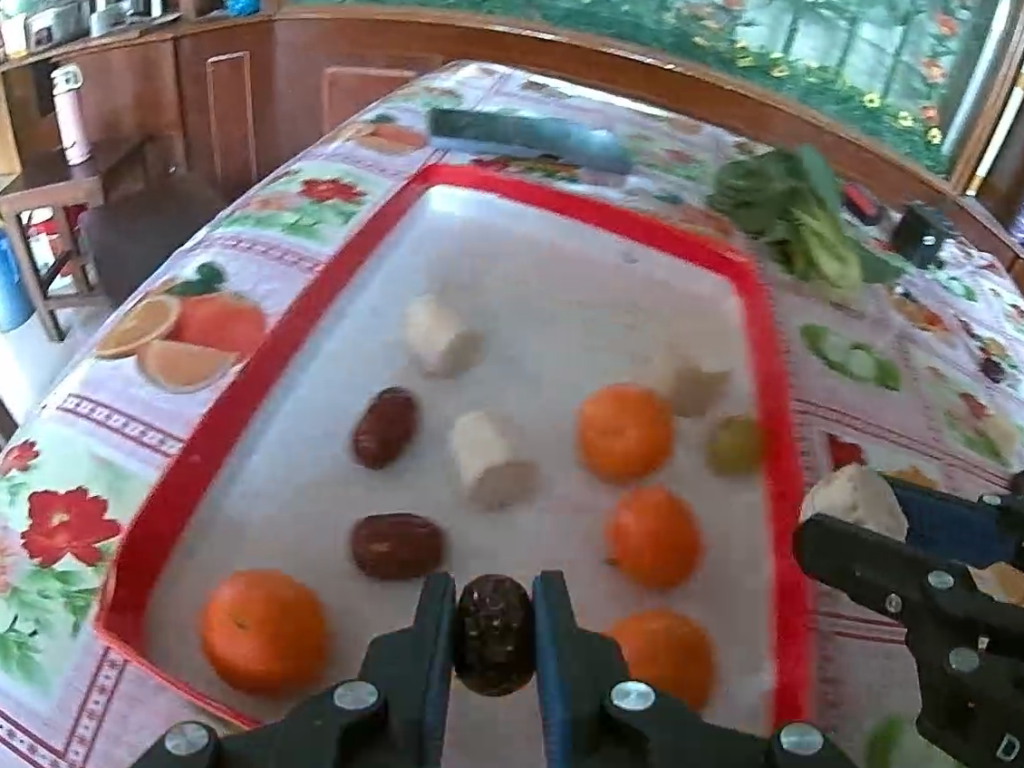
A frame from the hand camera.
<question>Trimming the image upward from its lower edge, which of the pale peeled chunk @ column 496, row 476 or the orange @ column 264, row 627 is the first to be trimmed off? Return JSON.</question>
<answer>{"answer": "the orange"}</answer>
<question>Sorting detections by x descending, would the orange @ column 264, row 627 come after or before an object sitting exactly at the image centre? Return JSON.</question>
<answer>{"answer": "after"}</answer>
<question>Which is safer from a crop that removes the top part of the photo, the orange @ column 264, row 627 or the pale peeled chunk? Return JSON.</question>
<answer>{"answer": "the orange"}</answer>
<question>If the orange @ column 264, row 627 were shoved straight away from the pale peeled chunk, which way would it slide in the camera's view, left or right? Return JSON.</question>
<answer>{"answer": "left"}</answer>
